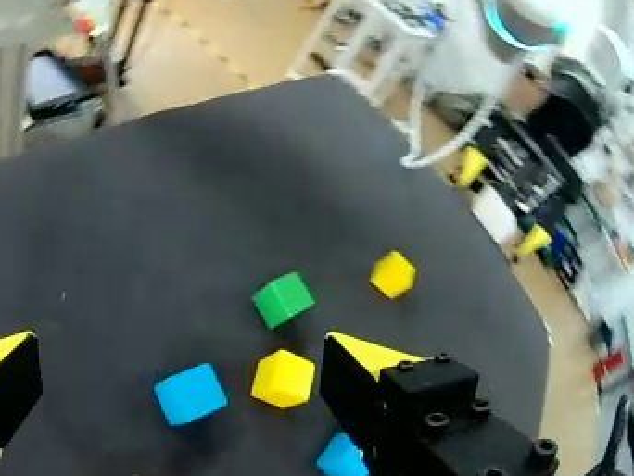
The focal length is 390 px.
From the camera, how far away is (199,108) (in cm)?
40.2

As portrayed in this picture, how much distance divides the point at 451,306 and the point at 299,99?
0.356 m

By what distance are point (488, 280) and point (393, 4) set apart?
7.310 ft

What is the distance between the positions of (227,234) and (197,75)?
69.46 inches

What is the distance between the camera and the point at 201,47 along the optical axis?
1994mm

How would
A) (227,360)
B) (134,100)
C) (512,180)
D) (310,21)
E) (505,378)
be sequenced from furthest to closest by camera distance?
(310,21) > (512,180) > (134,100) > (505,378) > (227,360)

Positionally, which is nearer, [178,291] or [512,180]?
[178,291]

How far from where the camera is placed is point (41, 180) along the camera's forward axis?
0.243 meters

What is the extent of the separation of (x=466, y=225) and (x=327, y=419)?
467 millimetres

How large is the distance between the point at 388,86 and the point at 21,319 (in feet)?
10.363

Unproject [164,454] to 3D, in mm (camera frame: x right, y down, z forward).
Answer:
(-84, 138, 204)

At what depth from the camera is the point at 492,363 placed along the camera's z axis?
486 millimetres

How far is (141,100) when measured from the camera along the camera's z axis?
4.810 ft

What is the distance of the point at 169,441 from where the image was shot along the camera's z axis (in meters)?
0.211

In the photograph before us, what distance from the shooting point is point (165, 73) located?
1.667m

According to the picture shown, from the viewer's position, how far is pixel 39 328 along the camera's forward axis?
0.193 m

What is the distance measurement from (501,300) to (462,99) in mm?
3810

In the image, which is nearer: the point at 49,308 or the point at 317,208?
the point at 49,308

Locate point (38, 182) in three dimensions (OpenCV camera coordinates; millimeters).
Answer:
(-208, -40, 240)

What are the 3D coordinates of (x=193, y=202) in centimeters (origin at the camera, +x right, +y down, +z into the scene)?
(-10.6, -3.0, 32.6)

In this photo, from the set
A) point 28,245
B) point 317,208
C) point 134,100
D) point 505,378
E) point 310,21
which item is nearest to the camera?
point 28,245

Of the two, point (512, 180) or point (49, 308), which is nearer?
point (49, 308)

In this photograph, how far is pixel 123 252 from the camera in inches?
10.20
